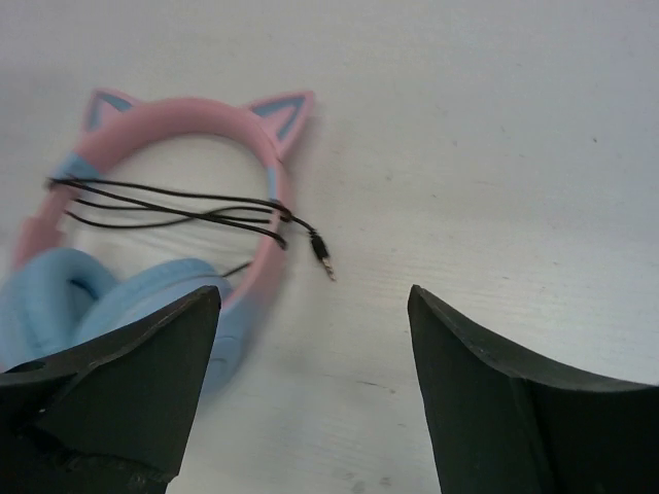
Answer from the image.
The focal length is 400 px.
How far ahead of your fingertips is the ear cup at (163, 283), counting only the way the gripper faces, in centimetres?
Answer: 3.2 cm
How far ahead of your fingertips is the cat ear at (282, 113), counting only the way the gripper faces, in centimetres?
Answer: 15.9 cm
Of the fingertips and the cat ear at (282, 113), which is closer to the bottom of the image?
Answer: The fingertips
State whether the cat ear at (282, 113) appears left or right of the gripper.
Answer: Left
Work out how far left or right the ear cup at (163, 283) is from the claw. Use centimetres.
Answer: Left 7.7 cm
